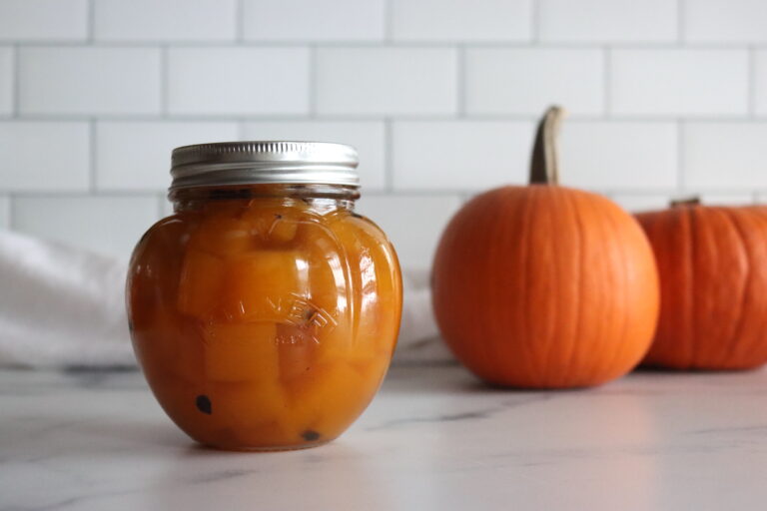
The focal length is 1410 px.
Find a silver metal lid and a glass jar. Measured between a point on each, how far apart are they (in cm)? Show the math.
Silver metal lid: at (263, 163), depth ≈ 56.0 cm
Glass jar: at (265, 297), depth ≈ 55.0 cm
Difference in the image plane ≈ 5.3 cm
Depth difference = 56.0 - 55.0 = 1.0 cm
Distance = √(difference in the image plane² + depth difference²) = √(5.3² + 1.0²) = 5.4 cm
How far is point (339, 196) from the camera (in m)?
0.584
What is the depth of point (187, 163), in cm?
56.8
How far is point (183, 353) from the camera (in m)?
0.558
